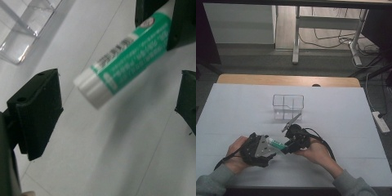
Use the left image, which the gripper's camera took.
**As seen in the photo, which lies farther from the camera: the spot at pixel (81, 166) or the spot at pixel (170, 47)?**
spot at pixel (81, 166)

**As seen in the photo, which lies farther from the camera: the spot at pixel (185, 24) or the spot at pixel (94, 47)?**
spot at pixel (94, 47)

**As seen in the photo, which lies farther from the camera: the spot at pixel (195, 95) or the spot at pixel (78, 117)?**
spot at pixel (78, 117)

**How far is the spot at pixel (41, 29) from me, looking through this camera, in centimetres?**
22.4

